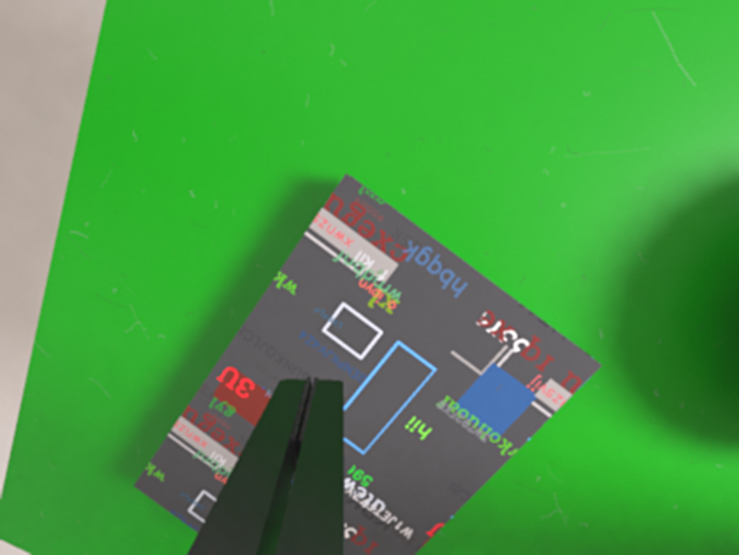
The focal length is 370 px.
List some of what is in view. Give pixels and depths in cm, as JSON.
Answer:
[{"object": "book", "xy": [400, 367], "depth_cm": 19.3}]

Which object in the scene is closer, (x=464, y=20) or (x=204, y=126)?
(x=464, y=20)

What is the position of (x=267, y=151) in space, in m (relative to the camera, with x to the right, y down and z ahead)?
(-0.054, -0.067, 0.196)

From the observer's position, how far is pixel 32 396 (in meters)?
0.243

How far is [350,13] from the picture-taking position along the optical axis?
0.179 meters

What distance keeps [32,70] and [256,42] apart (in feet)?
4.334

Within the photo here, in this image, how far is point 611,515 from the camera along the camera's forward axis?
21.0 cm

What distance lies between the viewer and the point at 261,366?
0.202 m

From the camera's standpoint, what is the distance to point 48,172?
1089 mm

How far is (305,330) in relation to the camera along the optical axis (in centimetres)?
19.6

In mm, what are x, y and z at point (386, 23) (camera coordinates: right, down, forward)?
(8, -123, 178)

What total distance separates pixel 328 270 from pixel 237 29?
0.131m

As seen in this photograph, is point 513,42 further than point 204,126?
No

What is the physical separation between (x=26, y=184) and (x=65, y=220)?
125.4 cm

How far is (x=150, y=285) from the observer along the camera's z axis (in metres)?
0.218

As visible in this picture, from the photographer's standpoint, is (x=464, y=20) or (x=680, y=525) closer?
(x=464, y=20)

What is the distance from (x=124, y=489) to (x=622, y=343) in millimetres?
322

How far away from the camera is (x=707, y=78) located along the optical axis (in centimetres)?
16.7
